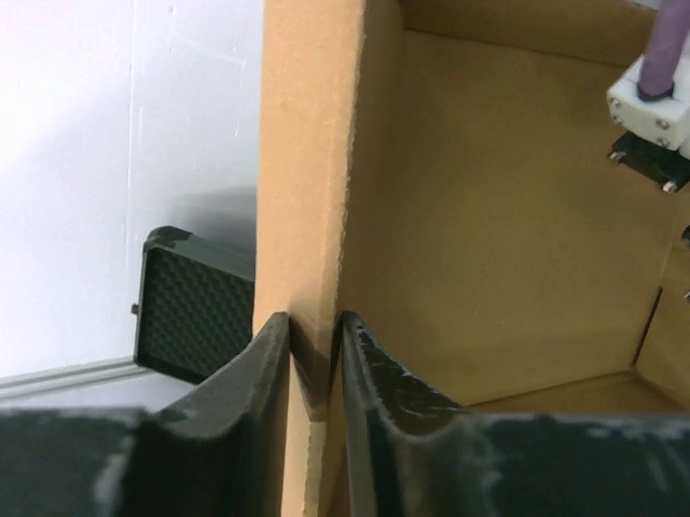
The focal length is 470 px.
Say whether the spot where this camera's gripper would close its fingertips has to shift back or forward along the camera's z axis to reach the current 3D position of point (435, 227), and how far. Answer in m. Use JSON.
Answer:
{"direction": "forward", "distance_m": 0.061}

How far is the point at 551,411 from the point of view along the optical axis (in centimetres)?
26.6

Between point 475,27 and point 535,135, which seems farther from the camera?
point 535,135

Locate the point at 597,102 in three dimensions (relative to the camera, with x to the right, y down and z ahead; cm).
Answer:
(12.0, -7.4, 22.6)

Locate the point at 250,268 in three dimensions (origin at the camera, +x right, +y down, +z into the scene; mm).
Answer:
(-124, 14, 605)

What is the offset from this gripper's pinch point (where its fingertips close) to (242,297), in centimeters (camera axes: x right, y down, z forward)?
(-13.4, 3.5, 48.9)

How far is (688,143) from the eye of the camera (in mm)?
134

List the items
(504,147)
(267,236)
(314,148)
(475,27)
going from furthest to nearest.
(504,147)
(475,27)
(267,236)
(314,148)

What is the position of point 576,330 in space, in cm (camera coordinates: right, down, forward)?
(13.2, 4.1, 27.3)

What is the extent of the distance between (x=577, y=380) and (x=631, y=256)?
80 millimetres

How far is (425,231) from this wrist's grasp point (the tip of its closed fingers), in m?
0.080

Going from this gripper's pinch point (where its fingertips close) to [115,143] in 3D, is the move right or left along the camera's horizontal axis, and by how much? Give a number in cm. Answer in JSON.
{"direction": "left", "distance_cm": 26.8}

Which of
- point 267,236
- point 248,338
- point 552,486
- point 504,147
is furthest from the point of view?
point 248,338

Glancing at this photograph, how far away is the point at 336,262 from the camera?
4.74 inches

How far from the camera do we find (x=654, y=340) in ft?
0.969

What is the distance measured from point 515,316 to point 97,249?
58.5cm

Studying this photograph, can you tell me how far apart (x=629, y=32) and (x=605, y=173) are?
76mm

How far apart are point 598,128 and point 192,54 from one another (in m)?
0.446

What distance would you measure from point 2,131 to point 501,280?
533 mm

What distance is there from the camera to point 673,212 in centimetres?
27.6

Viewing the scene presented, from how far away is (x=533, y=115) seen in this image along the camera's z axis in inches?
8.40

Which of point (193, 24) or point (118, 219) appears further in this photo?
point (118, 219)

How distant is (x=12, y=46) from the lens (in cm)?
43.7

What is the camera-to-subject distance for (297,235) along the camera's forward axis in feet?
0.434

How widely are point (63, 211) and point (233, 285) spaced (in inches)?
9.24

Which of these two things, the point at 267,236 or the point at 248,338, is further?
the point at 248,338

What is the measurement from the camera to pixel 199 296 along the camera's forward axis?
0.644 metres
